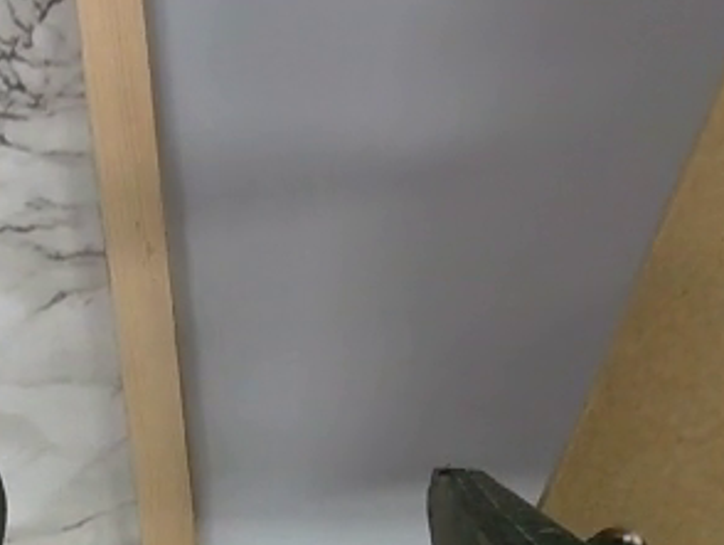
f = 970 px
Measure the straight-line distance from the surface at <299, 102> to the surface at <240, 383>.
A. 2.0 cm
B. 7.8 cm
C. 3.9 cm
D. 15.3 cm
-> B
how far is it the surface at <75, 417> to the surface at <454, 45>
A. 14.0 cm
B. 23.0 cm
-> A
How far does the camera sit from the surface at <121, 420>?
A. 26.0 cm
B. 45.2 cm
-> A
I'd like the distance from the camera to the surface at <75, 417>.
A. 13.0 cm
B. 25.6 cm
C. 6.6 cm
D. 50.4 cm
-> B
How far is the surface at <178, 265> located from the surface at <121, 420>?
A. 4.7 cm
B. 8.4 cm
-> A
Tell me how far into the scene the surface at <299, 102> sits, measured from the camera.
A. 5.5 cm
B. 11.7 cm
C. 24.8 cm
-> C
